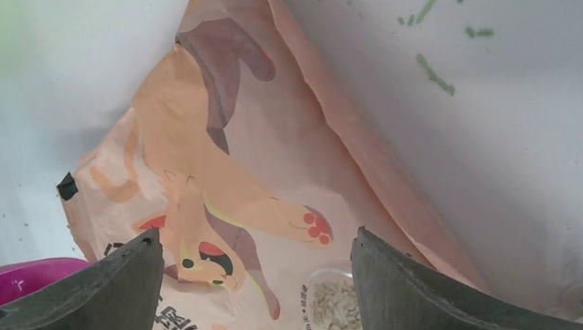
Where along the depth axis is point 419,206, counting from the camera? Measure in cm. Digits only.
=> 18.3
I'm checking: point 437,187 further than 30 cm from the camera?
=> no
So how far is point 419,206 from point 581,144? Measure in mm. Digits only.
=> 65
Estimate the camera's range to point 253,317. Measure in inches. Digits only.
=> 9.9
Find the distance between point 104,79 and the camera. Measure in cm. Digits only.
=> 33.1
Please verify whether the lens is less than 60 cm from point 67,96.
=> yes
